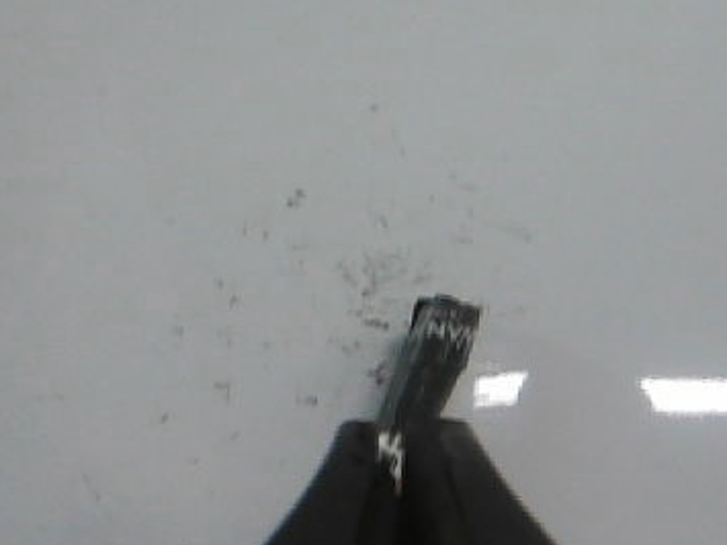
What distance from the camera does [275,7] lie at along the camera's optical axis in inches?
14.02

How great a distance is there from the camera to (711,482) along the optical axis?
32.2 cm

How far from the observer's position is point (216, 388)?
334mm

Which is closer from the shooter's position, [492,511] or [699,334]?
[492,511]

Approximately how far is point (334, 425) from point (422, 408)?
1.37 inches

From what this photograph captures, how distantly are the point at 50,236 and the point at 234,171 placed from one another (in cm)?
6.6

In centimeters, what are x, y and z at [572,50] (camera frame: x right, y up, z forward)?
(7.3, 7.8, 34.8)

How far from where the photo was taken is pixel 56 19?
360 mm

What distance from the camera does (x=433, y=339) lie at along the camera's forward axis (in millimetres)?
322

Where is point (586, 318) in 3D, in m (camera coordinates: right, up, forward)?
(0.075, -0.015, 0.333)

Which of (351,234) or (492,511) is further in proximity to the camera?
(351,234)

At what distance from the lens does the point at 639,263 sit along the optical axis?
1.100 ft

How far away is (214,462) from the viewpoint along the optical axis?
329 millimetres

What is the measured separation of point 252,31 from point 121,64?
0.047 meters

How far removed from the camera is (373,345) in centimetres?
33.5

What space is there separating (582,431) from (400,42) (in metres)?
0.147

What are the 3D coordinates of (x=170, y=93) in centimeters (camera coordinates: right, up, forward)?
(-6.7, 6.2, 35.3)

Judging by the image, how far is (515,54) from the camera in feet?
1.145

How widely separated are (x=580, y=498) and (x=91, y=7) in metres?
0.238

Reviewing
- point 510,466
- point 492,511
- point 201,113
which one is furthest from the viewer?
point 201,113

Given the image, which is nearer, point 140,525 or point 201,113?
point 140,525

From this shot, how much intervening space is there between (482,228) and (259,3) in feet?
0.369

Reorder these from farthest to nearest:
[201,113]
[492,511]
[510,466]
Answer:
[201,113], [510,466], [492,511]
